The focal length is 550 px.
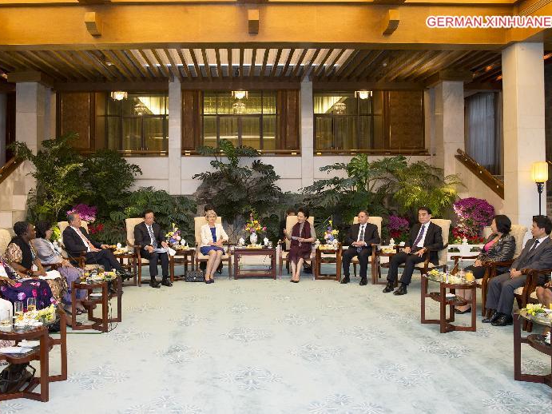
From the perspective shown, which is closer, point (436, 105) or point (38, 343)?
point (38, 343)

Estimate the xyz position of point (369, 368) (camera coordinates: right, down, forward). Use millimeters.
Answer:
(808, 1397, 4847)

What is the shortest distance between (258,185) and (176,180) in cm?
224

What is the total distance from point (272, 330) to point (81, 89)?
1059cm

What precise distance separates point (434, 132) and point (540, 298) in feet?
30.1

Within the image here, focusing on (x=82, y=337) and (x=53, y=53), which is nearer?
(x=82, y=337)

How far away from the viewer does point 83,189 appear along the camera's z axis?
12.3 metres

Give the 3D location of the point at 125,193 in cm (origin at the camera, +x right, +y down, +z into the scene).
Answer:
(-363, -32, 1319)

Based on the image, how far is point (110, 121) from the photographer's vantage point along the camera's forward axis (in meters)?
14.7

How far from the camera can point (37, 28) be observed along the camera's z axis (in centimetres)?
923

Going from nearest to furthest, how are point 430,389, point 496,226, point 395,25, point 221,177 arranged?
point 430,389
point 496,226
point 395,25
point 221,177

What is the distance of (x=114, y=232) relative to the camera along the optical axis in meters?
12.4

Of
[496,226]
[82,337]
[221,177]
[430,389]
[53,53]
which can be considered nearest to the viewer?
[430,389]

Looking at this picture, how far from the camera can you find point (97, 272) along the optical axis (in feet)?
21.8

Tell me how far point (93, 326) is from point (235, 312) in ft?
6.12

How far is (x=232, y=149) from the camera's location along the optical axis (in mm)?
13432

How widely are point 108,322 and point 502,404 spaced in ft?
14.0

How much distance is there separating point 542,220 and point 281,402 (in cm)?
429

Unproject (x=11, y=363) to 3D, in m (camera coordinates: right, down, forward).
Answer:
(-1.97, 1.16, 4.01)

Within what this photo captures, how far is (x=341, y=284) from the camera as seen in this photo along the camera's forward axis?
9691 millimetres

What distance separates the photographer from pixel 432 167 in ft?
45.5

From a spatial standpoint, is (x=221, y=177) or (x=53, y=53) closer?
(x=53, y=53)

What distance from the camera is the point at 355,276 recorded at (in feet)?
34.8
